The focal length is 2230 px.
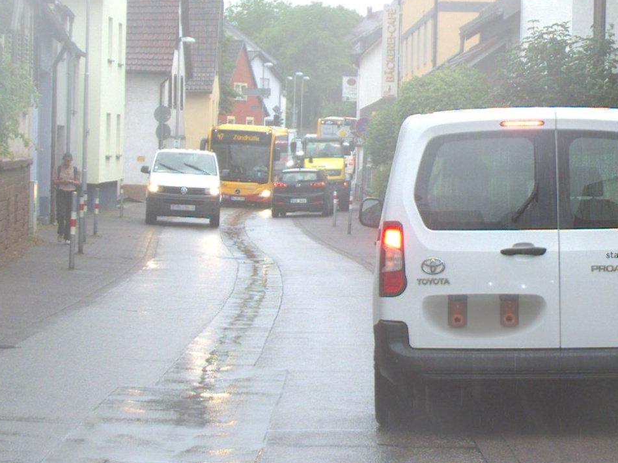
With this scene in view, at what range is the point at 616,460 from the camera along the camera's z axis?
37.9 ft

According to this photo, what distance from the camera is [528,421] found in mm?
11977

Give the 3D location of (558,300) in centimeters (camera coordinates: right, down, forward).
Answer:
(133, 36, 1186)

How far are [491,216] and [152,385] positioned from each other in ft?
12.8

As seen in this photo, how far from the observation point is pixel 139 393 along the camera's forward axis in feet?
47.9

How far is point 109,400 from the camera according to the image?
13.9 metres

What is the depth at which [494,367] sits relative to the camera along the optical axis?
1185 centimetres

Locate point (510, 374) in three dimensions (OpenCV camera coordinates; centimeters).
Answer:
(107, 75, 1184)

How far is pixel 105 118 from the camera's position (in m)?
63.1

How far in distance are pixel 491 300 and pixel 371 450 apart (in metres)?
1.03

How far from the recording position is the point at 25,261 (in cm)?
3009

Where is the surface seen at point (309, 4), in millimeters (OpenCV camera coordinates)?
(-1, -1213, 11942)

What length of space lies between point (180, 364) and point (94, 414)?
11.6 ft

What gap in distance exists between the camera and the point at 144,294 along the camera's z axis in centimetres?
2494

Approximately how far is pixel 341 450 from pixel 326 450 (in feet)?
0.31

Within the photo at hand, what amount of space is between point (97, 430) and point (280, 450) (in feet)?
4.13

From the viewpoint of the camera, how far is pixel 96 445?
11866 millimetres
